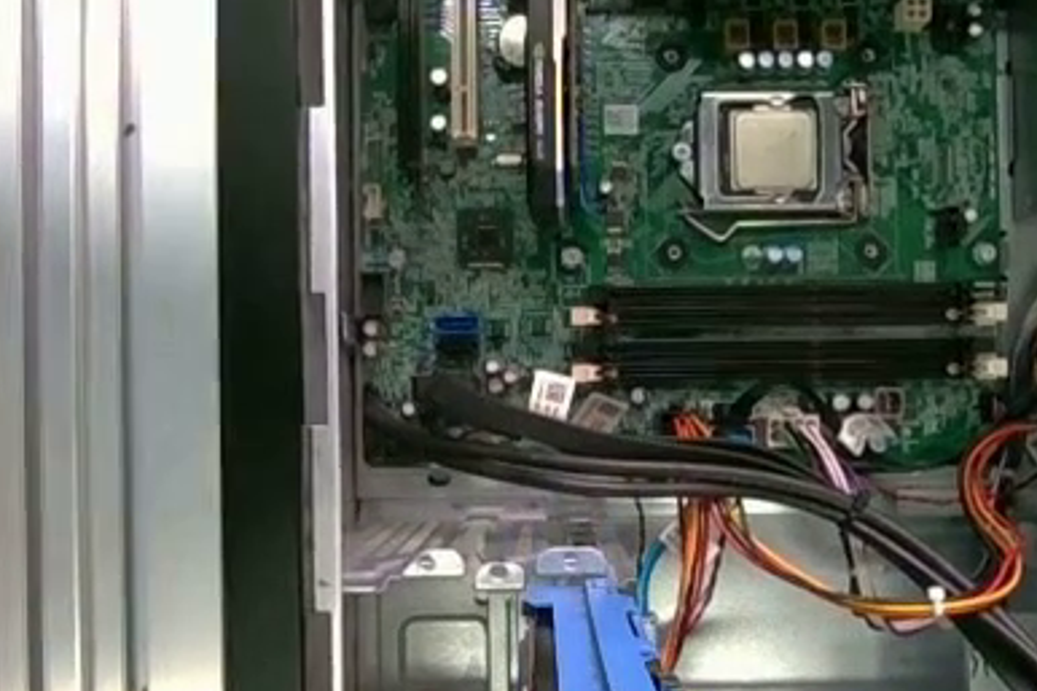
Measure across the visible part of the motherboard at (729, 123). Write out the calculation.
Actual span ≈ 24.3 cm
Opposite edges: (358, 123), (998, 123)
Span in the image = 998 - 358 = 640 px
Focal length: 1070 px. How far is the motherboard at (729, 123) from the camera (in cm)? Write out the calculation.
Depth = focal length × actual span / span in the image = 1070 × 24.3 / 640 = 40.6 cm
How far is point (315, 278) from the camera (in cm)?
25.3
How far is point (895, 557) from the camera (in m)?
0.335
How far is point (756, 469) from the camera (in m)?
0.342
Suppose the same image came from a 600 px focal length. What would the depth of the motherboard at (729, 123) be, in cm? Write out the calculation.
Depth = focal length × actual span / span in the image = 600 × 24.3 / 640 = 22.8 cm
